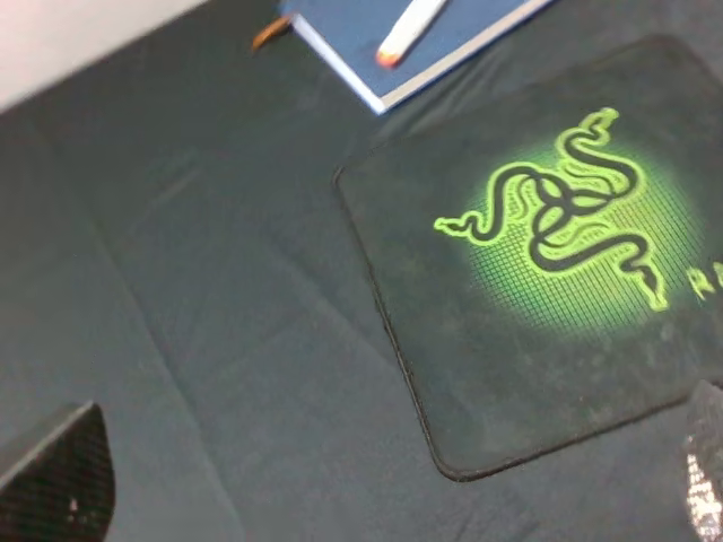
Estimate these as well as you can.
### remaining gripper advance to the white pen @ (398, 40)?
About 447 mm.

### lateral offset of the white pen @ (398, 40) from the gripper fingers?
Should be 22 mm to the right.

